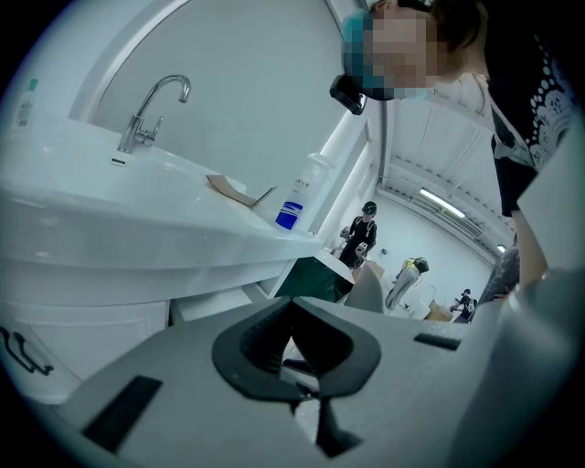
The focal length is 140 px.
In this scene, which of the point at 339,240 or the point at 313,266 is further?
the point at 339,240

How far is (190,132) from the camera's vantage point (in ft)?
1.562

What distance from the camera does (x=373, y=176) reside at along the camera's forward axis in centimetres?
284.4

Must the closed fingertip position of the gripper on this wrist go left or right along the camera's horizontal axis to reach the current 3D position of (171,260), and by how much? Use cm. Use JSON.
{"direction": "left", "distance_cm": 11.7}

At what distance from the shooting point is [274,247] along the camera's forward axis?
222mm

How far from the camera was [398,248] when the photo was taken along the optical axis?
3.384 metres

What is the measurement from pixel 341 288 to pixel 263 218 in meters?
0.659

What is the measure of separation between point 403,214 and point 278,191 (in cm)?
398.8

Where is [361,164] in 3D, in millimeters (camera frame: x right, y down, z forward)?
(1250, -1195, 2180)

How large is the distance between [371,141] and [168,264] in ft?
9.835

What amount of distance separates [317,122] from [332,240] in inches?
92.05

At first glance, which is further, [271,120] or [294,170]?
[294,170]

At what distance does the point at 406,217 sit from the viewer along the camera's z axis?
10.841 feet

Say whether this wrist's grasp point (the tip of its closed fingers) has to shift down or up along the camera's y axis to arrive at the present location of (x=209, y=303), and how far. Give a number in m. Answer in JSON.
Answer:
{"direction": "down", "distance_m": 0.135}

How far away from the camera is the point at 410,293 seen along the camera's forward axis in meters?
2.932

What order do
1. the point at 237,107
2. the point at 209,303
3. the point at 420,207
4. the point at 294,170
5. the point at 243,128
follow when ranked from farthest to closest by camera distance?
the point at 420,207, the point at 294,170, the point at 243,128, the point at 237,107, the point at 209,303

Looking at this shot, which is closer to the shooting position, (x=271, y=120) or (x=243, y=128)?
(x=243, y=128)

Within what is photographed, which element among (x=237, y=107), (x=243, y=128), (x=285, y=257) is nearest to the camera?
(x=285, y=257)

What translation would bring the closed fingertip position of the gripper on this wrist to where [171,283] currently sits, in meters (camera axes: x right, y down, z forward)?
(-0.173, 0.019, 0.037)

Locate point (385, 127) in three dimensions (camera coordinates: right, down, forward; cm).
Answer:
(161.6, -180.1, 177.2)

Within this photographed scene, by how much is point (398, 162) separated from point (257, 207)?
3.420 m

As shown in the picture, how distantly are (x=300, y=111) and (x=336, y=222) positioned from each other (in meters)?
1.944

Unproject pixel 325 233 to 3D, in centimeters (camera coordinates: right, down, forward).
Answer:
(62.8, 3.6, 248.9)

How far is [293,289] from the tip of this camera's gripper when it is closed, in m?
0.882

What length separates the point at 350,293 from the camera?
24.65 inches

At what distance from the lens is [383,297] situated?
1.369 feet

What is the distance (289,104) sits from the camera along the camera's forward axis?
0.755 meters
